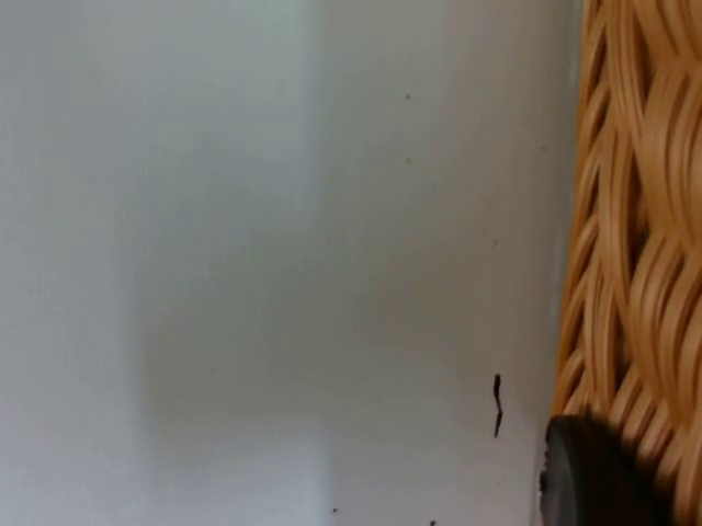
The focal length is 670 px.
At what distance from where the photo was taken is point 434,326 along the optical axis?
12.6 cm

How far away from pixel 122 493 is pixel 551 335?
0.086 meters

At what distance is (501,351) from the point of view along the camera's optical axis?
5.27 inches

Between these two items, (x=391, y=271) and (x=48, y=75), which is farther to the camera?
(x=391, y=271)

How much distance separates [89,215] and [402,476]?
7.5 cm

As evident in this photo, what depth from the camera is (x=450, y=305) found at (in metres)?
0.126

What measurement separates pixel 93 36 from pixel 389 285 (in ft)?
0.202

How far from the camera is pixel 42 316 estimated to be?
0.347ft

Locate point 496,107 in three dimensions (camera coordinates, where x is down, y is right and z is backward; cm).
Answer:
(-3.0, 2.5, -12.2)

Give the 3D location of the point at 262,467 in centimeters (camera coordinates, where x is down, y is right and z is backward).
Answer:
(3.5, -1.7, -12.3)

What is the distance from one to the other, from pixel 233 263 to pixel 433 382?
1.84 inches

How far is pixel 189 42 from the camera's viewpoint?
0.105 metres

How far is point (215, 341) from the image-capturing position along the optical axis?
11.2 cm

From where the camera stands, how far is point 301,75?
0.111 m

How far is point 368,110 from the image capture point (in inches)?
4.51

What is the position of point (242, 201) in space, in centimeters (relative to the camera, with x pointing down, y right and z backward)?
(-1.2, -1.8, -10.9)

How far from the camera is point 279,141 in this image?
11.0cm

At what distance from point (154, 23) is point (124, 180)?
0.024 meters

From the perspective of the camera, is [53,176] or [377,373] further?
[377,373]

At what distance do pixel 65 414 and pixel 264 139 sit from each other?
0.181 ft

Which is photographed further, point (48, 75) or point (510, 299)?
point (510, 299)
